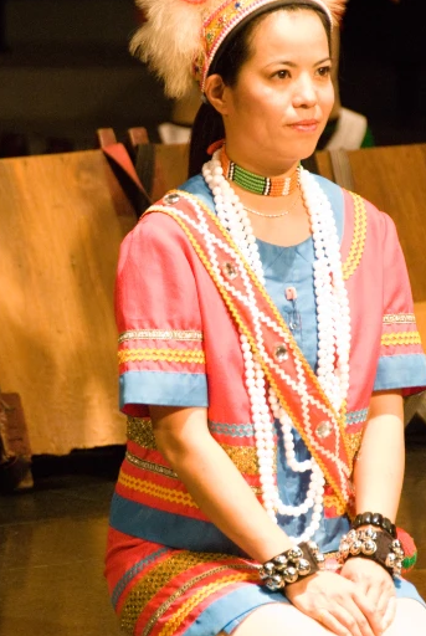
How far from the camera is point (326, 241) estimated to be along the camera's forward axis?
5.08m

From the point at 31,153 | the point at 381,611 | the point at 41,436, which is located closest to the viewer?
the point at 381,611

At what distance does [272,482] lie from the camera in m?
4.85

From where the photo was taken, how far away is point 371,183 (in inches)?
354

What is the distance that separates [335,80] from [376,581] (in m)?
4.34

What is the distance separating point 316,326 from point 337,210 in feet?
0.90

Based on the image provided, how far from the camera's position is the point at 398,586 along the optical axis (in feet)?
16.1

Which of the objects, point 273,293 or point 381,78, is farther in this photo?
point 381,78

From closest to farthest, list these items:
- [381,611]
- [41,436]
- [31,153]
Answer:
[381,611]
[41,436]
[31,153]

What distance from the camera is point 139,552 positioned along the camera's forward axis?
4999 millimetres

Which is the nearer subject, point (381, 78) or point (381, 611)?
point (381, 611)

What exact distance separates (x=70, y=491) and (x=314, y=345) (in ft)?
10.2

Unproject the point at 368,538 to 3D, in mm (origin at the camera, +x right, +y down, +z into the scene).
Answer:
(224, 319, 4724)

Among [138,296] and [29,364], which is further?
[29,364]

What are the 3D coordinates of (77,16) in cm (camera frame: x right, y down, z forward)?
(-60, -133, 1442)

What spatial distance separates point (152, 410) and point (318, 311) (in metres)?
0.35

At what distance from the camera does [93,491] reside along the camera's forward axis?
8.03 metres

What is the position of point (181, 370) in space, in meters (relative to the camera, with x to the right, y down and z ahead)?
(-0.05, 0.08, 4.75)

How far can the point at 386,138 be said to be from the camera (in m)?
13.4

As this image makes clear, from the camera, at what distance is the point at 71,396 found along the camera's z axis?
806cm

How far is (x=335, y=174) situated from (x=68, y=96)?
185 inches

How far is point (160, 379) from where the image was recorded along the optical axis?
472 cm

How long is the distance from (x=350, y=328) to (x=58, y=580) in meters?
1.62
